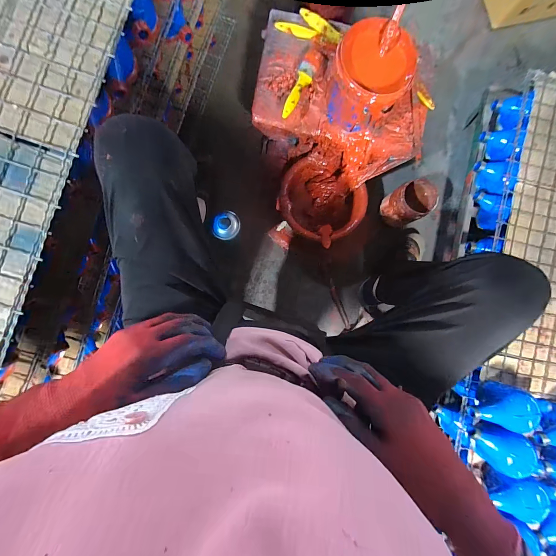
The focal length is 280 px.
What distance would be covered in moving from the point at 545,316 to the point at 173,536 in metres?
0.823

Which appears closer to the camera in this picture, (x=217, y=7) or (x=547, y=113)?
(x=547, y=113)

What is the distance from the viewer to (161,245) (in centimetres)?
33.1

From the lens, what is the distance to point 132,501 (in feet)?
0.445

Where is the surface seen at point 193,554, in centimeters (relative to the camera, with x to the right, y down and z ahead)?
(-4.0, 13.1, 13.1)

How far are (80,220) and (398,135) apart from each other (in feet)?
2.173

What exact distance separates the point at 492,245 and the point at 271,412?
66.1cm

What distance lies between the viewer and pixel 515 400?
0.536m

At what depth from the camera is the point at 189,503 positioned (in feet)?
0.477

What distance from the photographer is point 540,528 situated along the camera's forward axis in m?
0.545

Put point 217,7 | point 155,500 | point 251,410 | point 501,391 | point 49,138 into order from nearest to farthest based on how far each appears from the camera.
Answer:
1. point 155,500
2. point 251,410
3. point 49,138
4. point 501,391
5. point 217,7

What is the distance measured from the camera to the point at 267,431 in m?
0.189

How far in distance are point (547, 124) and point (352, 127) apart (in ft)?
1.432

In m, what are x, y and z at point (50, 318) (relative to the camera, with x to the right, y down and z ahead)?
(-0.372, 0.067, 0.452)

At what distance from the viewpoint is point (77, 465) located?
0.467ft

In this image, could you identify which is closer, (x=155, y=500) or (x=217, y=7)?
(x=155, y=500)

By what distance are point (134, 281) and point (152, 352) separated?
0.430 feet

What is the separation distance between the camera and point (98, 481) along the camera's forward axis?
0.449 ft

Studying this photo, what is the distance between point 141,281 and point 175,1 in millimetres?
521

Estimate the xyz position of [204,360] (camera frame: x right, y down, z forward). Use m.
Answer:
(-0.071, 0.081, 0.269)

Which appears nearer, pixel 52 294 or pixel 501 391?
pixel 52 294

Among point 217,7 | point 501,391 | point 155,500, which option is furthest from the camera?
point 217,7

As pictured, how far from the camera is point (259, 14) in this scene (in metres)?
0.808
